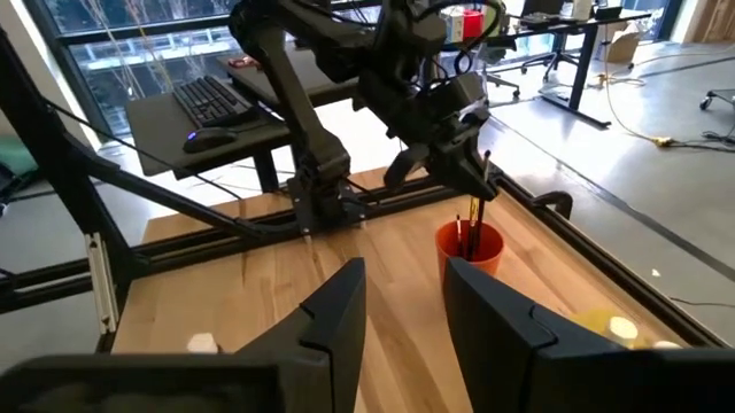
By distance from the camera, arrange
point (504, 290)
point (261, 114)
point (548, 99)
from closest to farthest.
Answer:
point (504, 290) → point (261, 114) → point (548, 99)

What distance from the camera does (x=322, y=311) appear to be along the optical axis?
7.0 cm

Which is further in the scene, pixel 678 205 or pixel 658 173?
pixel 658 173

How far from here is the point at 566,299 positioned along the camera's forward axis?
532 mm

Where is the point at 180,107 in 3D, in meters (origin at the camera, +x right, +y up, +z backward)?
(-0.602, 0.306, -1.146)

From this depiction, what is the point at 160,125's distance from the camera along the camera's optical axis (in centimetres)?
104.9

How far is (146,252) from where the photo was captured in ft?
2.15

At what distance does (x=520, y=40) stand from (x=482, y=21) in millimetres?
1787

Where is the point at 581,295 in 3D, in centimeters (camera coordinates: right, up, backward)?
(29.9, -13.0, -53.6)

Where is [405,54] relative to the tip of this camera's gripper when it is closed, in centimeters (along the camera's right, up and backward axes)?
(2.2, 17.7, -27.9)

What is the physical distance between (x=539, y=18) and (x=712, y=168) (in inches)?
57.75

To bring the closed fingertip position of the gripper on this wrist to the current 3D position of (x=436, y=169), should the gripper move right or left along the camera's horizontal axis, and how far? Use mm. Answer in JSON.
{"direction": "right", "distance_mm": 60}

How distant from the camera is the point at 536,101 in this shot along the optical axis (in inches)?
138.14

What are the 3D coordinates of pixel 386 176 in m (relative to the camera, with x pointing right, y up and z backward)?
(0.012, 0.032, -0.397)

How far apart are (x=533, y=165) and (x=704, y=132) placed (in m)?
1.41

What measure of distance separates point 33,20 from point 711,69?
614.8cm

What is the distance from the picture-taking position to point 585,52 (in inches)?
112.98

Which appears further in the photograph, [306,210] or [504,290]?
[306,210]

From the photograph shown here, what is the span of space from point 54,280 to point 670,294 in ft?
6.74

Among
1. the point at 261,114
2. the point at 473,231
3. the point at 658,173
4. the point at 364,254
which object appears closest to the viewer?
the point at 473,231

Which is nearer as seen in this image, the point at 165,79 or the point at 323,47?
the point at 323,47

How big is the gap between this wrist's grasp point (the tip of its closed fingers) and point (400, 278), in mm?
494

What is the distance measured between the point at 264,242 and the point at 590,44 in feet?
10.20

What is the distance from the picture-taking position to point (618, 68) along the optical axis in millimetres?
3913

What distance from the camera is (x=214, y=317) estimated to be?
1.810 feet

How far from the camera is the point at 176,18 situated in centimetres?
300.8

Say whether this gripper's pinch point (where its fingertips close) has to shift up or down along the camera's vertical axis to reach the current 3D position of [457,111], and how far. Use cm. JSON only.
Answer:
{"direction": "up", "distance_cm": 12.2}
